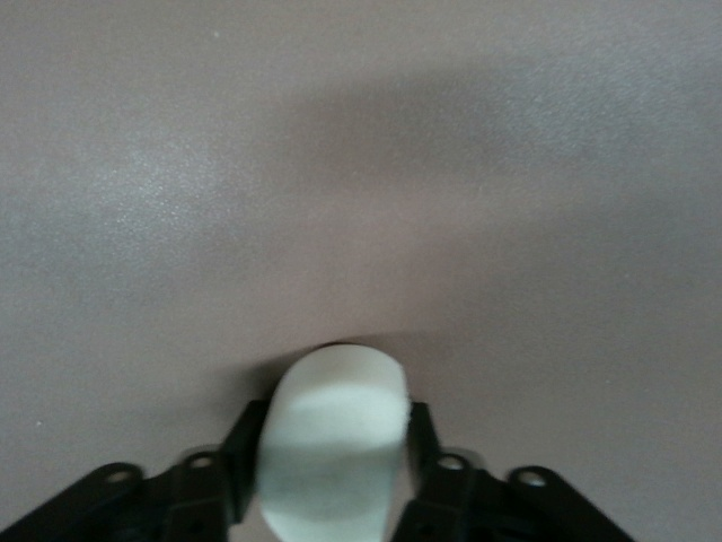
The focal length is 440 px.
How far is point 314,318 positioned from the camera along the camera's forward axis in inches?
5.61

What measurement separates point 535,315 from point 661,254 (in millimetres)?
46

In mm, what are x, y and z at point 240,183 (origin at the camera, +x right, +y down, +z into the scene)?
(-37, -28, 132)

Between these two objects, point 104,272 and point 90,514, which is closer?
point 90,514

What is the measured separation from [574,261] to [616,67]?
0.195 ft

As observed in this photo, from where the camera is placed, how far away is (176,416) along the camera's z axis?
0.148 m

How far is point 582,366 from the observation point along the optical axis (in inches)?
5.96

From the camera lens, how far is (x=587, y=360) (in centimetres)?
15.1

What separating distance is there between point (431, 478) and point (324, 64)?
0.381 ft

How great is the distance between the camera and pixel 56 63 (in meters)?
0.122

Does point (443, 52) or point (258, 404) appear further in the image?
point (258, 404)

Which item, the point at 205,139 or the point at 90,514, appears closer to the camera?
the point at 90,514

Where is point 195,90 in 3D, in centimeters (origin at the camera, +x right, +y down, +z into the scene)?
(-4.9, -5.3, 12.5)

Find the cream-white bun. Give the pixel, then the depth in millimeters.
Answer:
(334, 452), 126 millimeters

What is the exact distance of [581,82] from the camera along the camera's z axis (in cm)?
13.0

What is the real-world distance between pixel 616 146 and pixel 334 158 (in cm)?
8.8

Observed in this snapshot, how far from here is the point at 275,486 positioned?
12.7 cm

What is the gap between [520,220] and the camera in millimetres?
139
